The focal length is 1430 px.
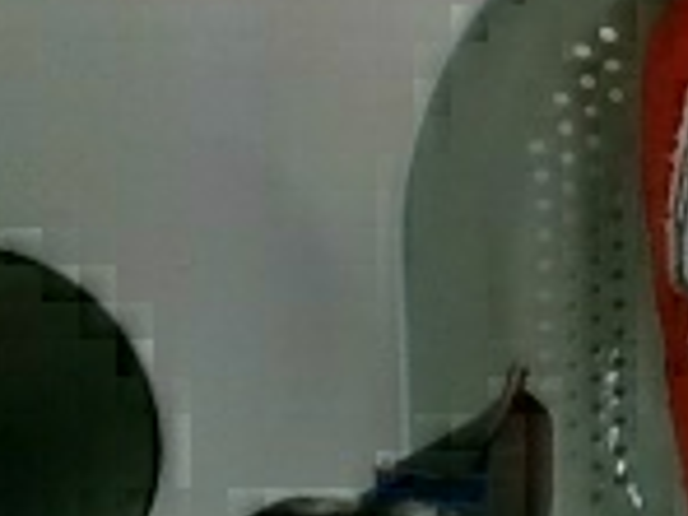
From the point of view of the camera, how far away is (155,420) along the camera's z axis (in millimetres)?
379

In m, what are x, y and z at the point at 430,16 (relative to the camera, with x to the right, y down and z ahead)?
(0.022, -0.063, 0.375)

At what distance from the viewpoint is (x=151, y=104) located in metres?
0.38

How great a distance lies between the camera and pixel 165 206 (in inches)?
15.01

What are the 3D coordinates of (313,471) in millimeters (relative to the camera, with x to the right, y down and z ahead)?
(-7, 54, 375)

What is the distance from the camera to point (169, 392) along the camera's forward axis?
1.245ft

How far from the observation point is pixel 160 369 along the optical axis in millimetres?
380

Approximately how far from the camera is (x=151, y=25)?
1.256 feet

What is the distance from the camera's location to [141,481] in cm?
37.5

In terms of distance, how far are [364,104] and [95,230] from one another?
0.246 feet

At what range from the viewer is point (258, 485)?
1.235 feet

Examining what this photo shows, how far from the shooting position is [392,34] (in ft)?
1.24

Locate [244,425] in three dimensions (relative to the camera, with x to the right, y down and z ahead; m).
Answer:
(-0.025, 0.042, 0.377)
